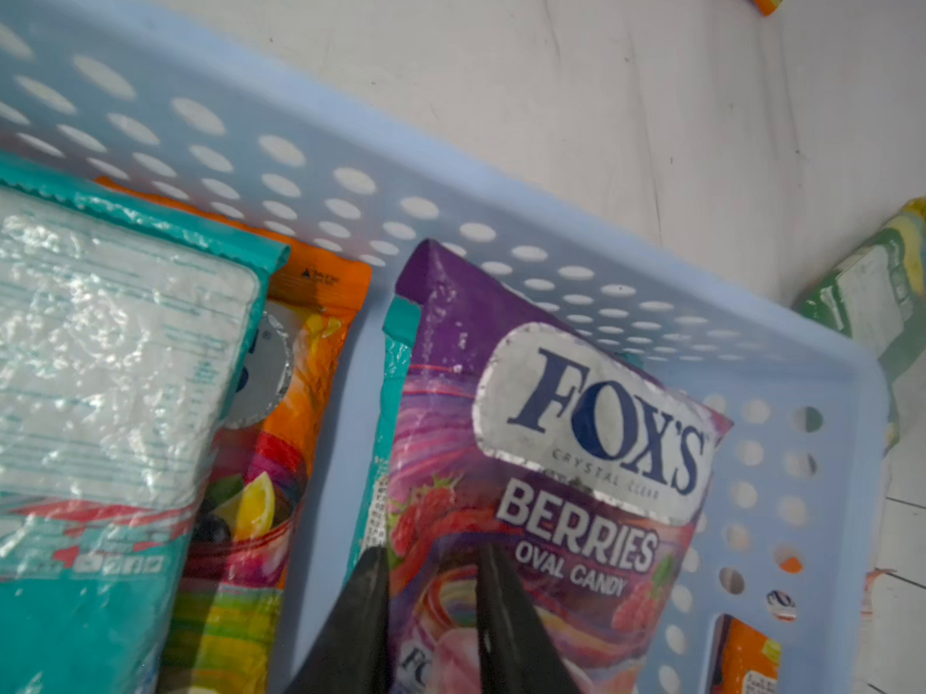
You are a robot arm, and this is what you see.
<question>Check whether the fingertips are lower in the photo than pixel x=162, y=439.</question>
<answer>yes</answer>
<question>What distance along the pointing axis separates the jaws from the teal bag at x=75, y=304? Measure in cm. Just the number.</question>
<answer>1.9</answer>
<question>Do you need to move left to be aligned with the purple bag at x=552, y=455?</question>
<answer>no</answer>
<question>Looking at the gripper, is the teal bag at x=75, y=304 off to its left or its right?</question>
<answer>left</answer>
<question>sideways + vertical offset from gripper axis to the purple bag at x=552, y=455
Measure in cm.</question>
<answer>right by 2.7 and up by 2.5</answer>
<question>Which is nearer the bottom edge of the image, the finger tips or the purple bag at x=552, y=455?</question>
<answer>the finger tips</answer>
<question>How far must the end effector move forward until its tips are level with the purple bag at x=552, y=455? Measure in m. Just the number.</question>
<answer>0.008</answer>
